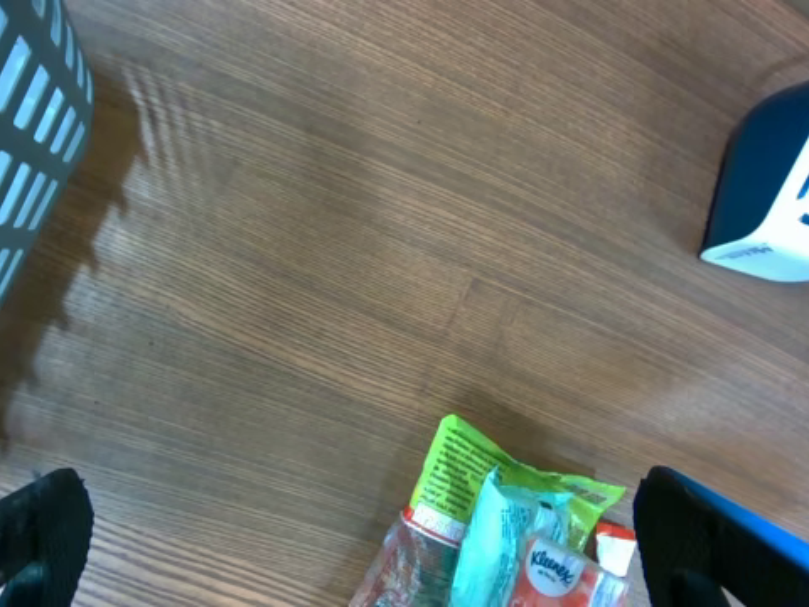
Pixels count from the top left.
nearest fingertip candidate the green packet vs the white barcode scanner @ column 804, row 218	the green packet
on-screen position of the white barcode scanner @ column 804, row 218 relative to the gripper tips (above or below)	above
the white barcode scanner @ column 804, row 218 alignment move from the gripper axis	264 mm to the right, 24 mm down
